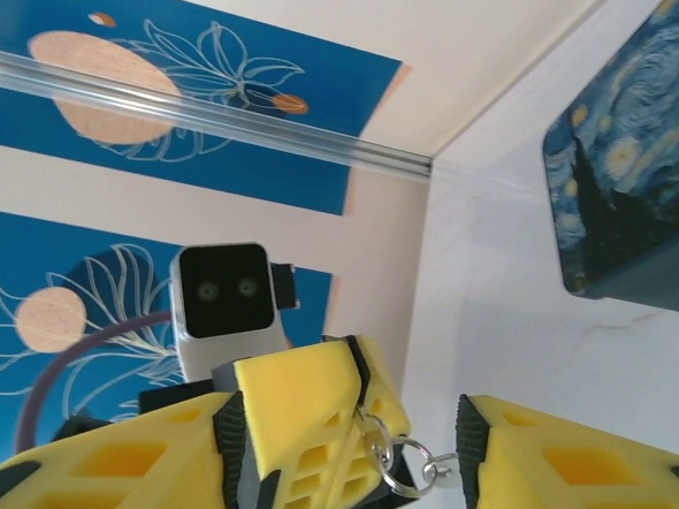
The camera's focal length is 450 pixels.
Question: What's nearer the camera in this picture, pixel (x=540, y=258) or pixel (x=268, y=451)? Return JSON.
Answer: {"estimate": "pixel (x=268, y=451)"}

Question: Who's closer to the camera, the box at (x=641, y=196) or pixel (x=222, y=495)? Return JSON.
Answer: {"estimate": "pixel (x=222, y=495)"}

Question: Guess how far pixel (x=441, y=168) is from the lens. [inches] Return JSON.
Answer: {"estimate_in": 29.0}

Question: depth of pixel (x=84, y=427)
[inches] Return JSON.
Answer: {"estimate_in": 8.8}

